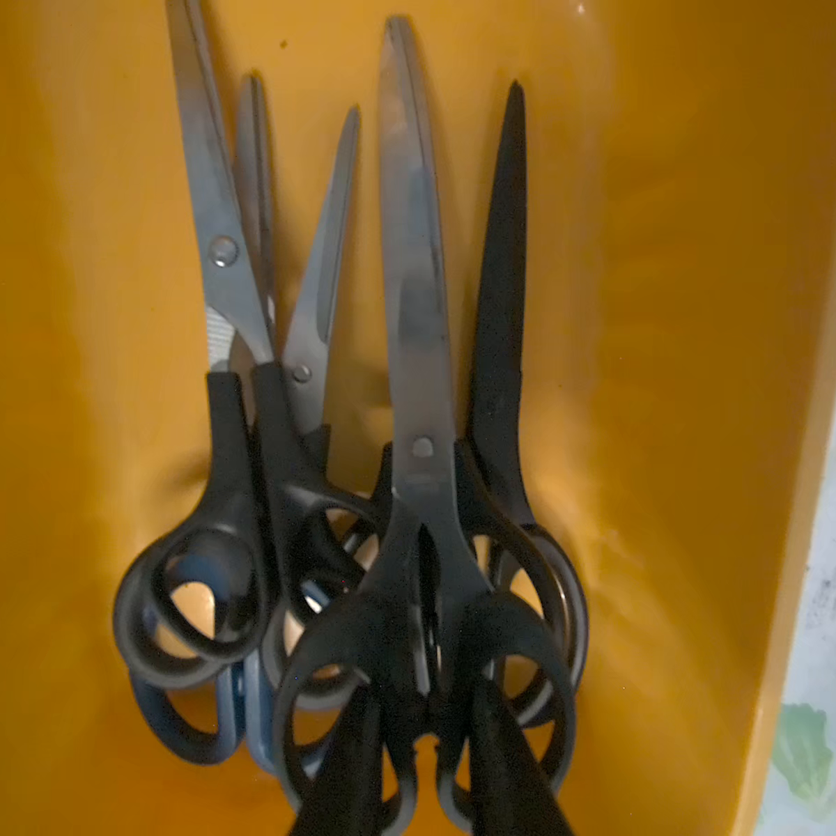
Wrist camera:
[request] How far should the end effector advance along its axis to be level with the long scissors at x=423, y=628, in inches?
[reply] 0.4 in
